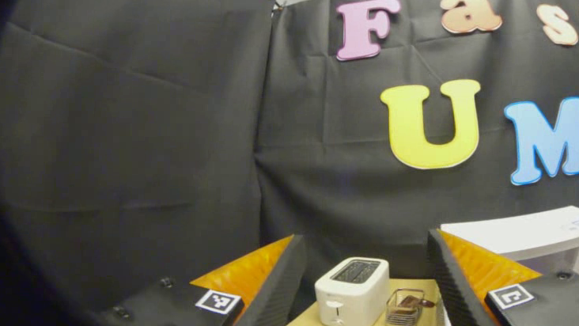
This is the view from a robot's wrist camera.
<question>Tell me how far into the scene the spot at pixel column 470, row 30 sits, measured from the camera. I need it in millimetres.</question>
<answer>That's 663 millimetres.</answer>
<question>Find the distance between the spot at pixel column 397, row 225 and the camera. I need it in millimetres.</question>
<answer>I'd say 759 millimetres.</answer>
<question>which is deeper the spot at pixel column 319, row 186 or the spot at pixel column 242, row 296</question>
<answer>The spot at pixel column 319, row 186.</answer>
